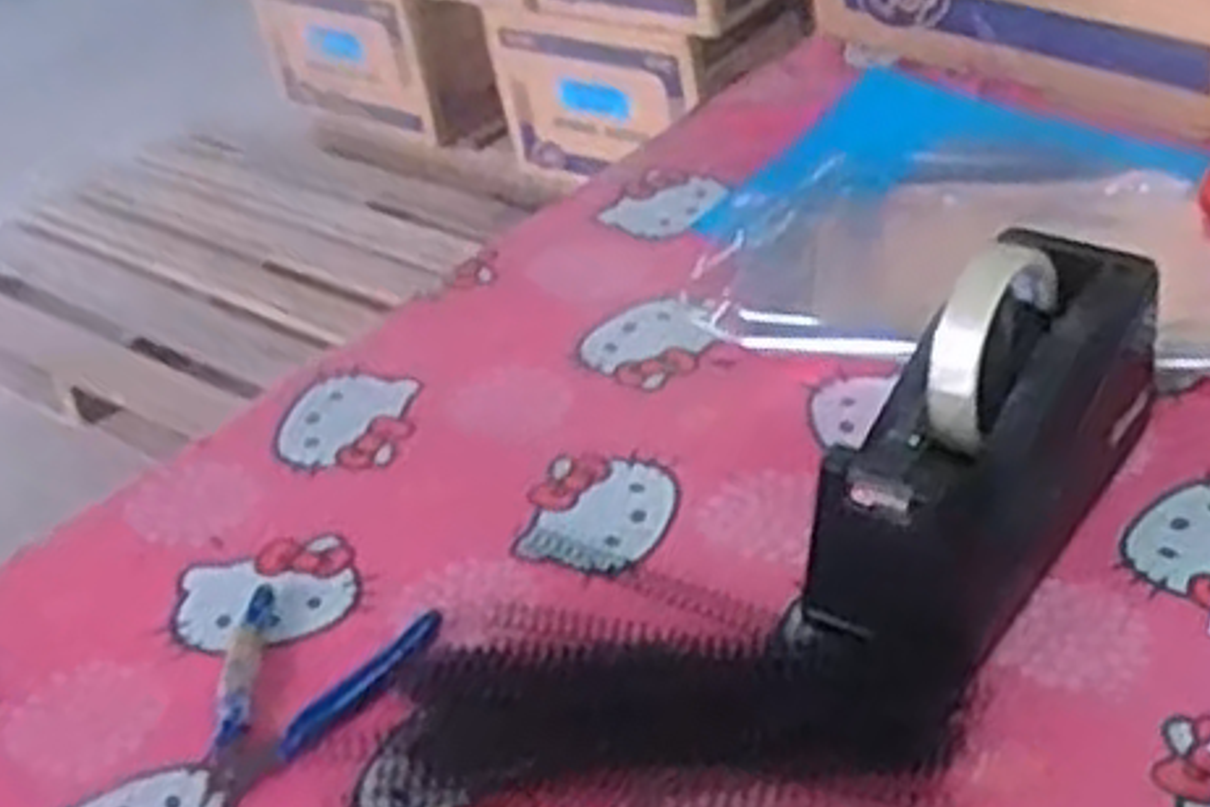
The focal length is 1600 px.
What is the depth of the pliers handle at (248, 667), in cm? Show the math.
Edges: (262, 583), (224, 749)
Actual span: about 7.1 cm
Span in pixels = sqrt((262 - 224)^2 + (749 - 583)^2) = 170 px
Distance = focal length * actual span / span in pixels = 1600 * 7.1 / 170 = 66.8 cm
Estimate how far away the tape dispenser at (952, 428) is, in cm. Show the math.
Edges: (1120, 250), (846, 643)
Actual span: about 19.9 cm
Span in pixels = sqrt((1120 - 846)^2 + (643 - 250)^2) = 479 px
Distance = focal length * actual span / span in pixels = 1600 * 19.9 / 479 = 66.5 cm
